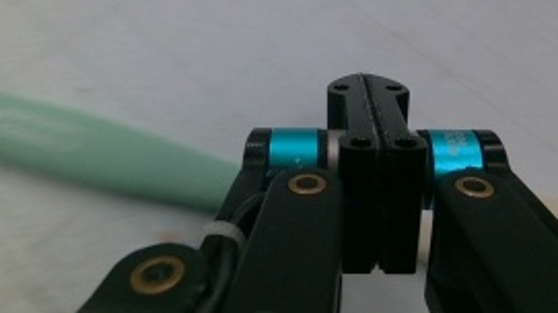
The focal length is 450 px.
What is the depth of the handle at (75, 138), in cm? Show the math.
Actual span ≈ 1.8 cm
Edges: (64, 177), (83, 114)
Span in pixels = √((83 - 64)² + (177 - 114)²) = 66 px
Depth = focal length × actual span / span in pixels = 450 × 1.8 / 66 = 12.3 cm
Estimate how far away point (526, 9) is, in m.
0.170
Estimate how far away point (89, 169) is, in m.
0.116
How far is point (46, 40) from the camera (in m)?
0.136
